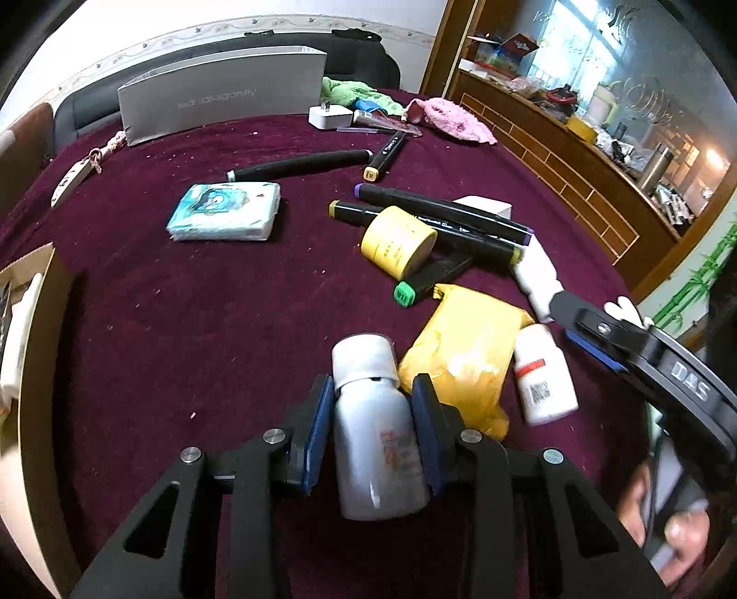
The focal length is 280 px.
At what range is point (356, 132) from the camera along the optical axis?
314 mm

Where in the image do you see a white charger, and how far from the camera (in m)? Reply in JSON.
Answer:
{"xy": [328, 115], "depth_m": 0.284}

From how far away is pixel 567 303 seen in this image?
127mm

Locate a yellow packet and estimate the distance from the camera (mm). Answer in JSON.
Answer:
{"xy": [465, 350], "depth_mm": 135}

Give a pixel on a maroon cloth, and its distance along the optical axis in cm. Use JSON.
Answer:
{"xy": [207, 313], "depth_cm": 14.4}

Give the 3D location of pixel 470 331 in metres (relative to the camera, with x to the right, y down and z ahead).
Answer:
(0.053, 0.011, 0.144)

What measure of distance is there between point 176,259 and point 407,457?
0.604ft

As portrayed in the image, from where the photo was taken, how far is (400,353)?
0.512 feet

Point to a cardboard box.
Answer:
(42,276)

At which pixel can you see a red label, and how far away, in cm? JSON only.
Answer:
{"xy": [530, 368], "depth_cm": 13.9}

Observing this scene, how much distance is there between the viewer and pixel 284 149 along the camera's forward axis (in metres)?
0.260

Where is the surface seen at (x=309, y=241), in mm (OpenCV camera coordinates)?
(-42, -49, 190)

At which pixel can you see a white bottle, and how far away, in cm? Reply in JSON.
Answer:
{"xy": [378, 451], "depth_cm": 8.4}

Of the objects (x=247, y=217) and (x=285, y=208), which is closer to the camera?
(x=247, y=217)

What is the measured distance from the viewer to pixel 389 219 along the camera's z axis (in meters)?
0.162

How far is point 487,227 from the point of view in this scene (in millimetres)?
183

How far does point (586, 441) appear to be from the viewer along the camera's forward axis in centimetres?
14.2

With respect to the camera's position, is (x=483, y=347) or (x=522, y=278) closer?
(x=483, y=347)

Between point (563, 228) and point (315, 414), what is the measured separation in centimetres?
37.0

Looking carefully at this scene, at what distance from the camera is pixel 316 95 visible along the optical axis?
300mm

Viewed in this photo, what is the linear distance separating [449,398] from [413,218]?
107 millimetres

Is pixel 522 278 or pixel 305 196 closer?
pixel 522 278

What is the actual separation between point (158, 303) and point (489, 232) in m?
0.227
